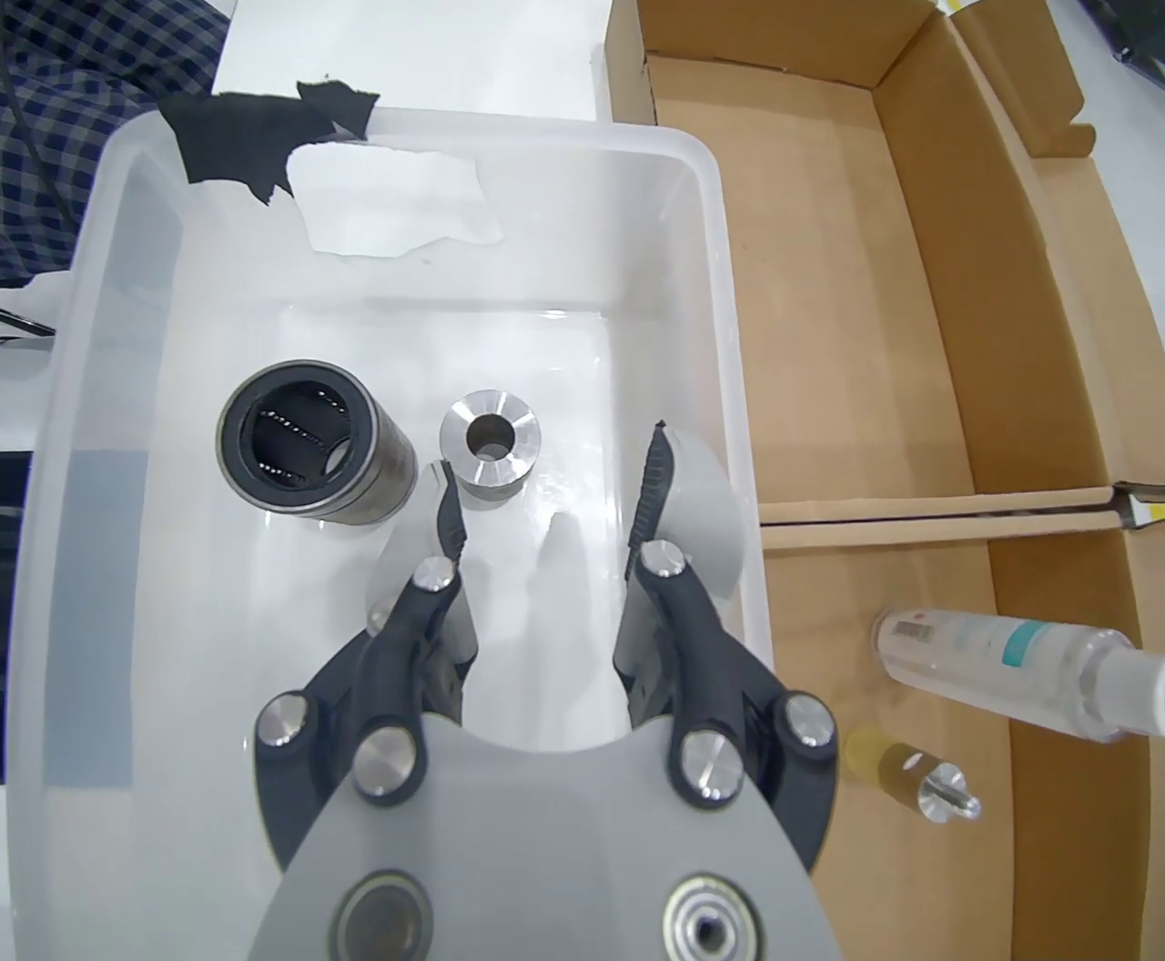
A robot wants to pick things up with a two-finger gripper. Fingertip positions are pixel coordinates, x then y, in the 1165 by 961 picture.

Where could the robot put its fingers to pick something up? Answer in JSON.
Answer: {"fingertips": [[901, 814], [907, 730]]}

